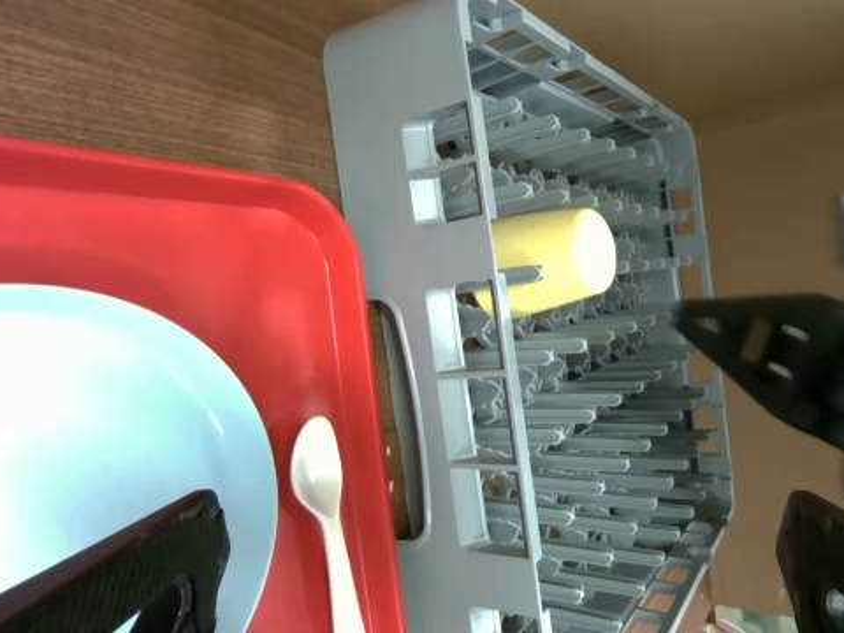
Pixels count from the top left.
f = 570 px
> Estimate how far the white spoon at column 317, row 465 sits to the left or right of the gripper tips.
a. 10.1cm to the left
b. 10.1cm to the right
a
> Report the distance the white spoon at column 317, row 465 lies ahead of the fingertips along the gripper's heading.
a. 4.1cm
b. 16.6cm
c. 2.0cm
d. 8.2cm
b
